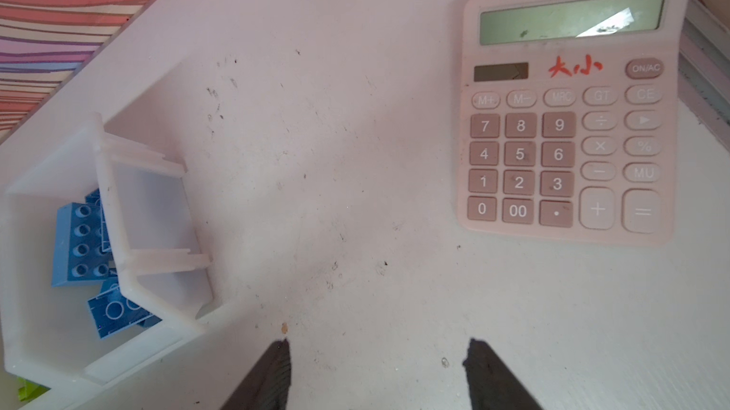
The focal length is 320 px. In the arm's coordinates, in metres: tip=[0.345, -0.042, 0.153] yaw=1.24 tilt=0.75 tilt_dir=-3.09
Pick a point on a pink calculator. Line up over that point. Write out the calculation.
Pink calculator: pixel (568, 105)
Going straight down, the gripper lands at: (436, 296)
Gap right in the picture: about 0.089 m
Gap up in the picture: about 0.111 m
Picture right, in the arm's axes = (cos(yaw), sin(yaw)) = (cos(1.24), sin(1.24)) = (0.325, 0.946)
Picture up, in the arm's axes = (-sin(yaw), cos(yaw)) = (-0.946, 0.325)
Move = gap right * picture right + gap up * picture up = 0.089 * (0.325, 0.946) + 0.111 * (-0.946, 0.325) = (-0.076, 0.120) m
Target = tip + move = (0.345, -0.042) + (-0.076, 0.120) = (0.269, 0.078) m
Distance to move = sqrt((-0.076)^2 + 0.120^2) = 0.142 m
Lined up to begin with (within 0.02 m)? 0.142 >= 0.02, so no
